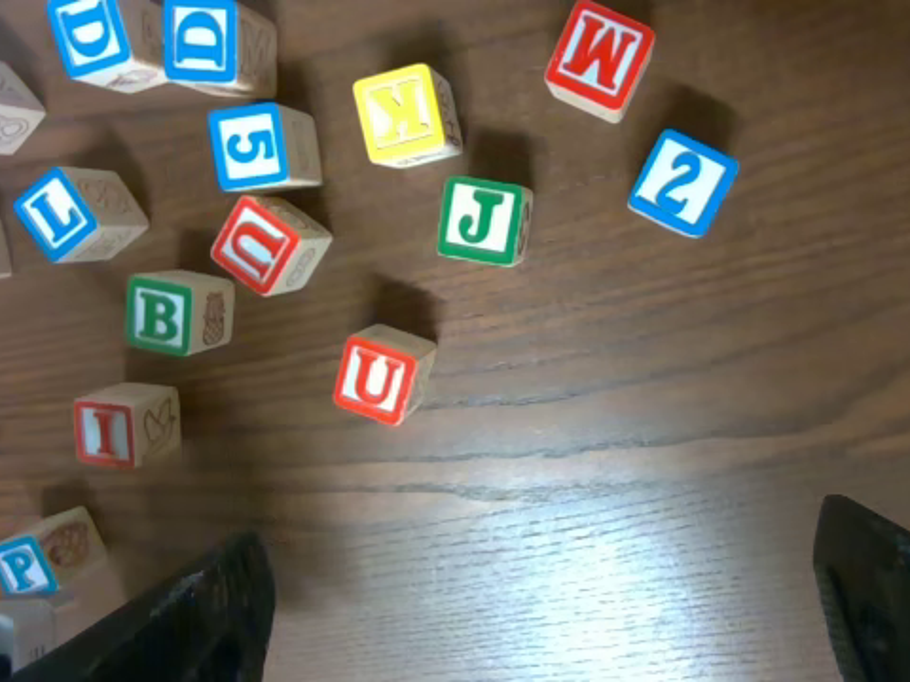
Input: Answer true or false: in the wrist camera view, the gripper is to the right of the yellowish cube at x=404, y=95. Answer in JSON.
Output: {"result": "true"}
Input: If the gripper swept sideways toward the yellowish cube at x=404, y=95, which of its sides, right or left, would the gripper reach last, as seen from the camera? Answer in JSON.
Output: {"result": "left"}
